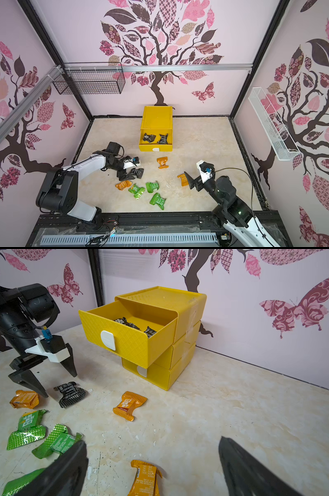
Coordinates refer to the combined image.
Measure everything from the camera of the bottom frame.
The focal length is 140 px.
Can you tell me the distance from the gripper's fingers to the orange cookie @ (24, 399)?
My estimate: 42.7cm.

